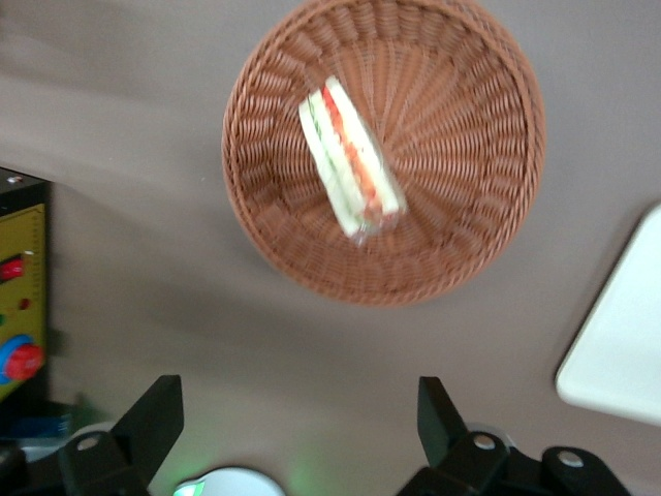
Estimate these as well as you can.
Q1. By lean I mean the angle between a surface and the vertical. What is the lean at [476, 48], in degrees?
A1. 25°.

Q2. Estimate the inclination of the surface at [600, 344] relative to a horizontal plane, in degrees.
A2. 0°.

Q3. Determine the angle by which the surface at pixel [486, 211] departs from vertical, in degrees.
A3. 29°.

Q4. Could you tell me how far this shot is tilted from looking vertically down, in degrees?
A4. 21°.

